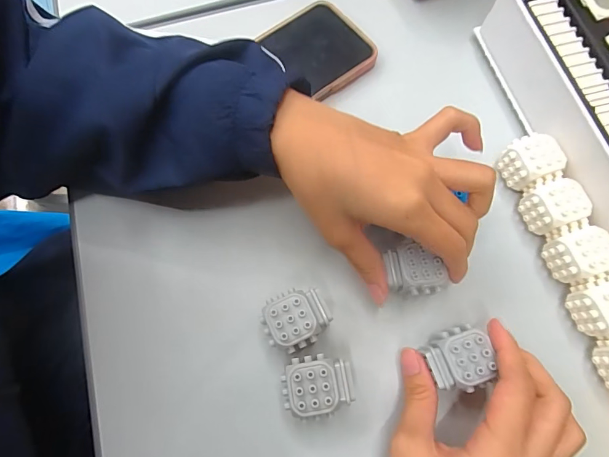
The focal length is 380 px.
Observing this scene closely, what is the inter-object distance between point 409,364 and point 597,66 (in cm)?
25.4

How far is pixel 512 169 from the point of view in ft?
0.93

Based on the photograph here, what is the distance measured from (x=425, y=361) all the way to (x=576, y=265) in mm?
120

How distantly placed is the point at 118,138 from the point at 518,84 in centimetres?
30.3

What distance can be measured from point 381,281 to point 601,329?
0.469ft

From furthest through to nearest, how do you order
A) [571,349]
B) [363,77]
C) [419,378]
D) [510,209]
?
[363,77], [510,209], [571,349], [419,378]

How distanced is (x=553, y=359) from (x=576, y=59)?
21.6cm

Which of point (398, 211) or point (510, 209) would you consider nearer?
point (398, 211)

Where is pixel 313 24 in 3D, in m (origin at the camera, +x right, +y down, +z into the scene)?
(0.008, -0.182, 0.335)

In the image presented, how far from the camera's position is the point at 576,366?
0.26m

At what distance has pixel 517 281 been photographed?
277 mm

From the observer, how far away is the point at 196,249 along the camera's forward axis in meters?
0.29

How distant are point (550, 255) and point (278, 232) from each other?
197 millimetres

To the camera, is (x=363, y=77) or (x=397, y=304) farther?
(x=363, y=77)

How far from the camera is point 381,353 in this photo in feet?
0.86

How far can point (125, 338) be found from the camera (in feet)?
0.89

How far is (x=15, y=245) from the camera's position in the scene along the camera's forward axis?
1.423ft

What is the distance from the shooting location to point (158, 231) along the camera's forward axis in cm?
29.2

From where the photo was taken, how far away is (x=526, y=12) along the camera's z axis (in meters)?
0.29

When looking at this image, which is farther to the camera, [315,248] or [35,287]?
[35,287]

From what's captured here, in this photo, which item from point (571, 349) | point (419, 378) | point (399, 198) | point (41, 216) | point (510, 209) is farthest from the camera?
point (41, 216)

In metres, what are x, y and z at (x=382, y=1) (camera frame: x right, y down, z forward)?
(0.075, -0.218, 0.362)

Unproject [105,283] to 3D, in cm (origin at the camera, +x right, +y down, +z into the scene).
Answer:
(-14.9, 4.1, 28.2)
